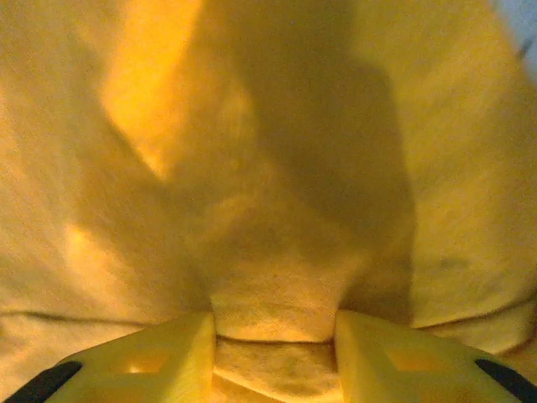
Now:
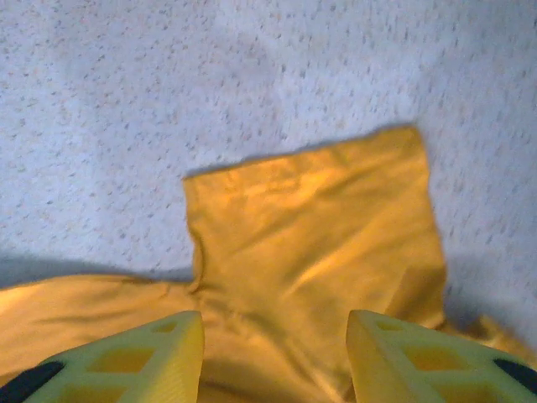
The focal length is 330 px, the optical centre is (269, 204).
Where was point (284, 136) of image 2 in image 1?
out of view
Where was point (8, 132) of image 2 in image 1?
out of view
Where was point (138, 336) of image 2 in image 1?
on the gripper
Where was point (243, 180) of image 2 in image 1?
out of view
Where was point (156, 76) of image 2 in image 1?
out of view
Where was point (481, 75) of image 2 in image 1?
out of view
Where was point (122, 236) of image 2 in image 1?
out of view
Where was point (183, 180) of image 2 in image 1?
out of view
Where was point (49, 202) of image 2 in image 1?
out of view
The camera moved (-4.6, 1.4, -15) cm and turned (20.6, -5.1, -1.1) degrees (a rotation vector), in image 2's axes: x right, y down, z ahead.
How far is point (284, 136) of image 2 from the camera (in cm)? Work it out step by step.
Same point in image 1: out of view, so can't triangulate
Depth by eye ≈ 23.6 cm
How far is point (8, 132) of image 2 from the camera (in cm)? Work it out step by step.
Same point in image 1: out of view, so can't triangulate
Depth by eye ≈ 27.3 cm
